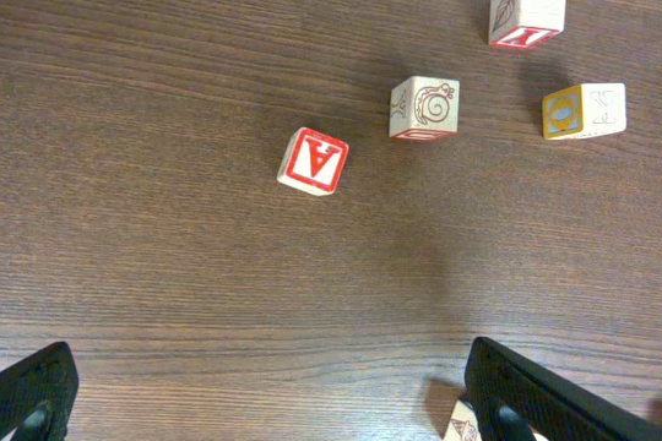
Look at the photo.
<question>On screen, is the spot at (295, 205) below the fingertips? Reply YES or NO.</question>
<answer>NO.</answer>
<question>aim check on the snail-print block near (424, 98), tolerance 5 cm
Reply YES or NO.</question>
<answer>NO.</answer>
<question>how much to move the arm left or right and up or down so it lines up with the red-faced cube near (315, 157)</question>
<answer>Just 2.4 cm right and 0.6 cm up.</answer>
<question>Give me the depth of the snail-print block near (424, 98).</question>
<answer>I'd say 23.2 cm.</answer>
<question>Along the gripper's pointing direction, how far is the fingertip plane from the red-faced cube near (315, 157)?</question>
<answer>Close to 14.6 cm.</answer>
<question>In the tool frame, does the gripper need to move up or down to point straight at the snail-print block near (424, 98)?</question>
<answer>It's up in the gripper's frame.</answer>
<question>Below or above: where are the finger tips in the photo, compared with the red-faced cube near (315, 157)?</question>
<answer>The finger tips appear below the red-faced cube near (315, 157) in the photo.</answer>
